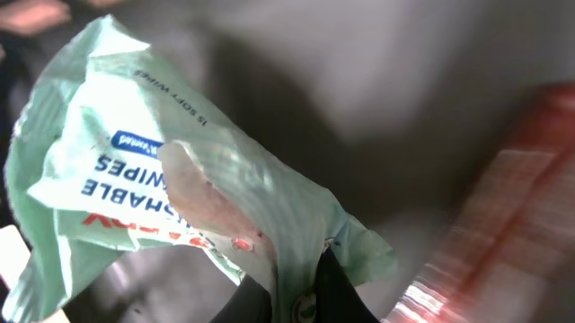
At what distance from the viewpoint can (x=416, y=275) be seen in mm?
139

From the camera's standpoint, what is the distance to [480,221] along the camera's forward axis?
0.131m

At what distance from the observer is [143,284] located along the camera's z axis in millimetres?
150

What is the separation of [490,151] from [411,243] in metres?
0.053

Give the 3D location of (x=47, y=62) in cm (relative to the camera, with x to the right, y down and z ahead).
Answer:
(-10.0, -4.1, 12.0)

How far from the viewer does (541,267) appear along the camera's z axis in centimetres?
13.5

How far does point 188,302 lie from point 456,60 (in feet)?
0.558

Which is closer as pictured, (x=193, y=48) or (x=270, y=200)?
(x=270, y=200)

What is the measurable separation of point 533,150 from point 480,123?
26 millimetres

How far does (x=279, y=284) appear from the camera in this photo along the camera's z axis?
0.236ft

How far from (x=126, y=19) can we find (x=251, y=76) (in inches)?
2.12

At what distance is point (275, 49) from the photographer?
0.119 metres

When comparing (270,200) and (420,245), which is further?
(420,245)

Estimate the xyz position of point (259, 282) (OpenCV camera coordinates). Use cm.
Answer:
(-0.7, 2.9, 6.9)

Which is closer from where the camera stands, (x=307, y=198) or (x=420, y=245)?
(x=307, y=198)

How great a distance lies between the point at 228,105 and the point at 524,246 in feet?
0.488

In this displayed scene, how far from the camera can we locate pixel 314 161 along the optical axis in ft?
0.425

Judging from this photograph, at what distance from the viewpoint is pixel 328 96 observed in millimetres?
122

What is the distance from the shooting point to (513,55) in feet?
0.376

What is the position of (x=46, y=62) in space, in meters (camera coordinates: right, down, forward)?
(-0.101, -0.041, 0.120)

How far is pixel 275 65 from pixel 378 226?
3.37 inches
